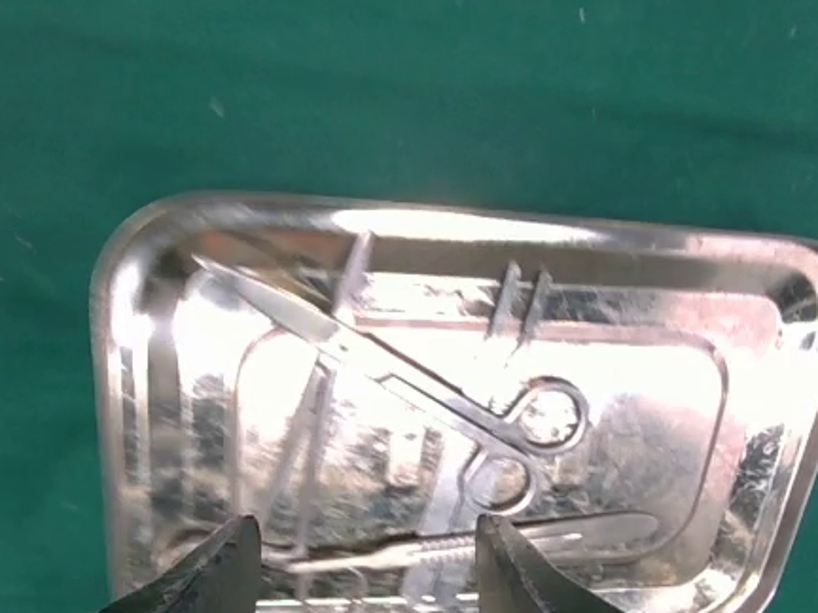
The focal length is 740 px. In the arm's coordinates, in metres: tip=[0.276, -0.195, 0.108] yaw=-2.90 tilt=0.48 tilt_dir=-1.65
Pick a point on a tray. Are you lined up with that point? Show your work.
Tray: pixel (622, 388)
Where the gripper would land: (334, 373)
Gap right in the image ~ 0.098 m
Gap up in the image ~ -0.011 m
Image right, in the arm's axes = (cos(yaw), sin(yaw)) = (cos(-2.90), sin(-2.90)) = (-0.971, -0.239)
Image up, in the arm's axes = (-sin(yaw), cos(yaw)) = (0.239, -0.971)
Move = gap right * image right + gap up * image up = 0.098 * (-0.971, -0.239) + (-0.011) * (0.239, -0.971) = (-0.098, -0.013) m
Target = tip + move = (0.276, -0.195) + (-0.098, -0.013) = (0.178, -0.208) m
Distance to move = sqrt((-0.098)**2 + (-0.013)**2) = 0.099 m
Lined up (within 0.02 m)? 0.099 >= 0.02, so no
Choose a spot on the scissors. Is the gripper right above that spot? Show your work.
Scissors: pixel (500, 436)
Where the gripper would land: (334, 373)
Gap right in the image ~ 0.056 m
Gap up in the image ~ -0.025 m
Image right, in the arm's axes = (cos(yaw), sin(yaw)) = (cos(-2.90), sin(-2.90)) = (-0.971, -0.239)
Image up, in the arm's axes = (-sin(yaw), cos(yaw)) = (0.239, -0.971)
Move = gap right * image right + gap up * image up = 0.056 * (-0.971, -0.239) + (-0.025) * (0.239, -0.971) = (-0.060, 0.011) m
Target = tip + move = (0.276, -0.195) + (-0.060, 0.011) = (0.216, -0.184) m
Distance to move = sqrt((-0.060)**2 + 0.011**2) = 0.061 m
Lined up (within 0.02 m)? 0.061 >= 0.02, so no
